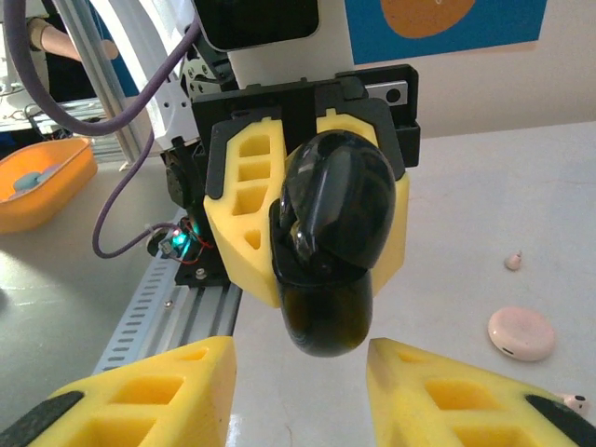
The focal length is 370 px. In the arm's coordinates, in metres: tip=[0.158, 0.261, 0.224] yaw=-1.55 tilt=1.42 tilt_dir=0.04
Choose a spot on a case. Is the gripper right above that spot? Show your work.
Case: at (335, 242)
Going straight down, the gripper lands at: (301, 354)
Gap right in the picture ≈ 0.011 m
Gap up in the picture ≈ 0.000 m
Picture right, in the arm's axes = (cos(yaw), sin(yaw)) = (cos(-1.55), sin(-1.55)) = (0.021, -1.000)
Picture up, in the arm's axes = (-sin(yaw), cos(yaw)) = (1.000, 0.021)
Move = gap right · picture right + gap up · picture up = 0.011 · (0.021, -1.000) + 0.000 · (1.000, 0.021) = (0.000, -0.011) m
Target = tip + move = (0.158, 0.261) + (0.000, -0.011) = (0.158, 0.250) m
Length of the move = √(0.000² + (-0.011)²) = 0.011 m
Lined up (within 0.02 m)? 0.011 < 0.02, so yes
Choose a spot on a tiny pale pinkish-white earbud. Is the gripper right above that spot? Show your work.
Tiny pale pinkish-white earbud: at (512, 262)
Going straight down, the gripper lands at: (301, 354)
Gap right in the picture ≈ 0.201 m
Gap up in the picture ≈ 0.233 m
Picture right, in the arm's axes = (cos(yaw), sin(yaw)) = (cos(-1.55), sin(-1.55)) = (0.021, -1.000)
Picture up, in the arm's axes = (-sin(yaw), cos(yaw)) = (1.000, 0.021)
Move = gap right · picture right + gap up · picture up = 0.201 · (0.021, -1.000) + 0.233 · (1.000, 0.021) = (0.237, -0.196) m
Target = tip + move = (0.158, 0.261) + (0.237, -0.196) = (0.395, 0.065) m
Length of the move = √(0.237² + (-0.196)²) = 0.308 m
Lined up (within 0.02 m)? 0.308 ≥ 0.02, so no
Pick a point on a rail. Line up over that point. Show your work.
Rail: at (158, 298)
Going straight down, the gripper lands at: (301, 354)
Gap right in the picture ≈ -0.193 m
Gap up in the picture ≈ 0.237 m
Picture right, in the arm's axes = (cos(yaw), sin(yaw)) = (cos(-1.55), sin(-1.55)) = (0.021, -1.000)
Picture up, in the arm's axes = (-sin(yaw), cos(yaw)) = (1.000, 0.021)
Move = gap right · picture right + gap up · picture up = -0.193 · (0.021, -1.000) + 0.237 · (1.000, 0.021) = (0.233, 0.198) m
Target = tip + move = (0.158, 0.261) + (0.233, 0.198) = (0.391, 0.459) m
Length of the move = √(0.233² + 0.198²) = 0.306 m
Lined up already (within 0.02 m)? 0.306 ≥ 0.02, so no
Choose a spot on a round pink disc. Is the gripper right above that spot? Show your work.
Round pink disc: at (521, 333)
Going straight down, the gripper lands at: (301, 354)
Gap right in the picture ≈ 0.164 m
Gap up in the picture ≈ 0.139 m
Picture right, in the arm's axes = (cos(yaw), sin(yaw)) = (cos(-1.55), sin(-1.55)) = (0.021, -1.000)
Picture up, in the arm's axes = (-sin(yaw), cos(yaw)) = (1.000, 0.021)
Move = gap right · picture right + gap up · picture up = 0.164 · (0.021, -1.000) + 0.139 · (1.000, 0.021) = (0.142, -0.161) m
Target = tip + move = (0.158, 0.261) + (0.142, -0.161) = (0.300, 0.100) m
Length of the move = √(0.142² + (-0.161)²) = 0.215 m
Lined up (within 0.02 m)? 0.215 ≥ 0.02, so no
